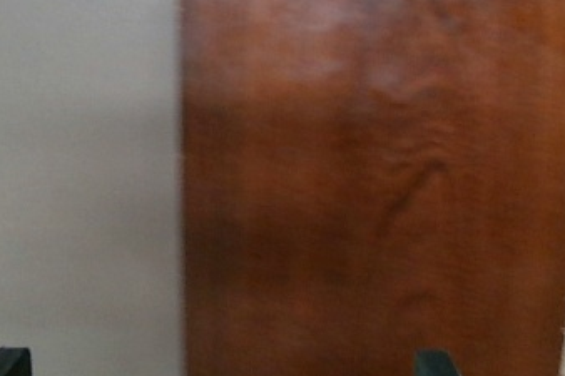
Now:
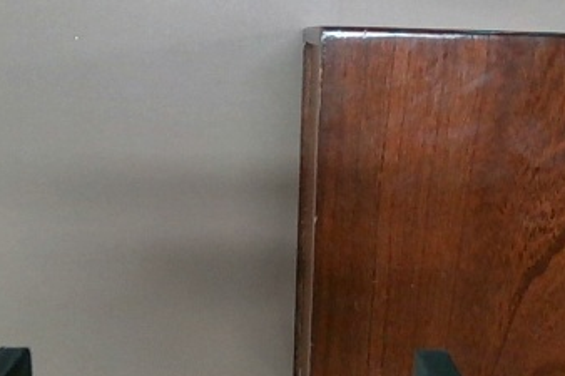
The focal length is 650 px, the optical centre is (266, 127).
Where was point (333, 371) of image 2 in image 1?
[203, 302]
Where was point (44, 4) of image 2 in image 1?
out of view
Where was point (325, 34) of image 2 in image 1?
out of view
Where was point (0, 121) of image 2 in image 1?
out of view
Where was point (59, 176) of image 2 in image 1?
out of view
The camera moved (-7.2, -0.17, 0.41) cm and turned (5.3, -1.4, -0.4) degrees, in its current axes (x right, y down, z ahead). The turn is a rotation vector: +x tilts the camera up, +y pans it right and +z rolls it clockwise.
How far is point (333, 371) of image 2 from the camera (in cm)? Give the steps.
Same point in image 1: (203, 302)
Lens distortion: small
With the camera's turn undone = (203, 302) rotated by (-5.3, 1.4, 0.4) degrees = (216, 367)
Disparity in x = 216 − 333 = -117 px
Pixels from centre = 216 − 266 = -50 px
Depth = (focal length × move right − pixels from centre × move ahead) ÷ disparity = (650 × (-7.2) − (-50) × 0.41) ÷ (-117) = (-4680 − (-20.5)) ÷ (-117) = -4659.5 ÷ (-117) = 39.8 cm
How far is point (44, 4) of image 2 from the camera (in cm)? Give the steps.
Same point in image 1: out of view, so can't triangulate
Depth ≈ 57.1 cm
